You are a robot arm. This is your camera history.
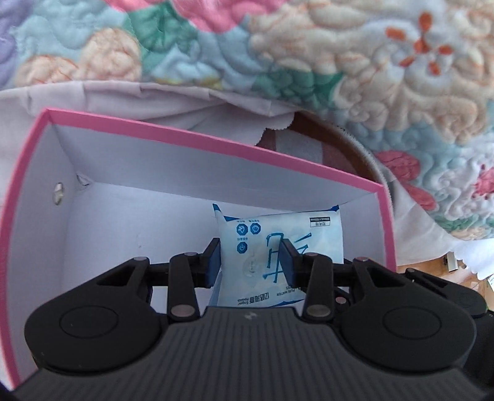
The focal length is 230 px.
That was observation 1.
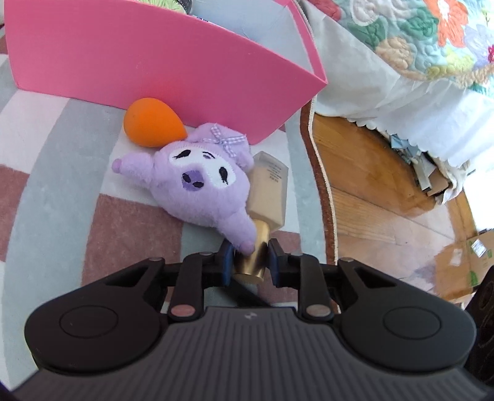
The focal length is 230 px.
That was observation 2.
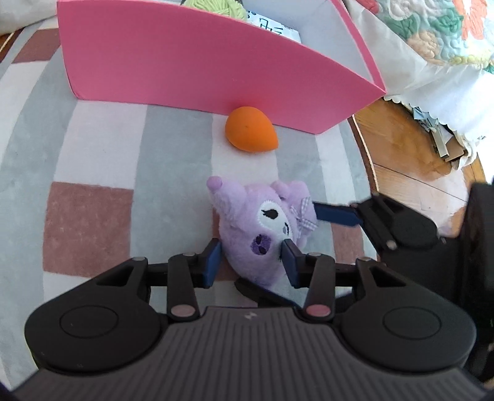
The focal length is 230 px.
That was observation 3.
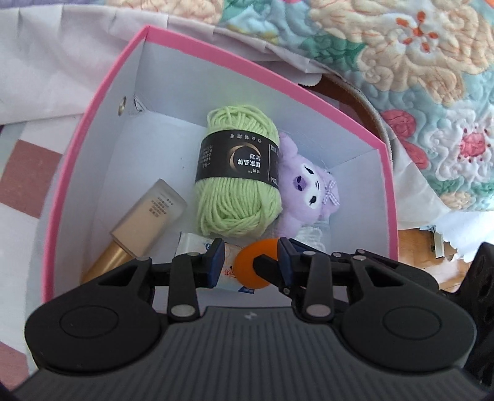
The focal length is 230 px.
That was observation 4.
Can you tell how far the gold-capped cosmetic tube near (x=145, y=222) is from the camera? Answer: Approximately 6.6 inches.
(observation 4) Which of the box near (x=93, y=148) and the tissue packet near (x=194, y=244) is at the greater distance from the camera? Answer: My answer is the tissue packet.
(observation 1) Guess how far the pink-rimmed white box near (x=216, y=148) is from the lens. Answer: 5.6 inches from the camera.
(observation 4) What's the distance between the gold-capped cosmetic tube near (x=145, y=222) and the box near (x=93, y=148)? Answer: The distance is about 2.9 inches.
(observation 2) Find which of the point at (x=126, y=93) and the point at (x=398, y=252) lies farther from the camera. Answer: I think the point at (x=398, y=252).
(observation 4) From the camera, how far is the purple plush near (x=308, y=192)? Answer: Roughly 9.0 inches from the viewpoint.
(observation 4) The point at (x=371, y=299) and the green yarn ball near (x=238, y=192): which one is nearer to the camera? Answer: It's the point at (x=371, y=299).
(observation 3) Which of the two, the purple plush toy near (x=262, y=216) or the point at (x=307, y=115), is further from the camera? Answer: Farther: the point at (x=307, y=115)
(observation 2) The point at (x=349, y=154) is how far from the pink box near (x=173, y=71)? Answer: I get 13.6 inches.
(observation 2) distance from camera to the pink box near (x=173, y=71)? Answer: Its depth is about 6.0 inches.
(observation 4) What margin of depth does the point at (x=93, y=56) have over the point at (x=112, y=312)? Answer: 4.0 inches, approximately.
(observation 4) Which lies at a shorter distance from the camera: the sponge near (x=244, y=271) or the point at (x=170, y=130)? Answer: It looks like the sponge near (x=244, y=271) is nearer.
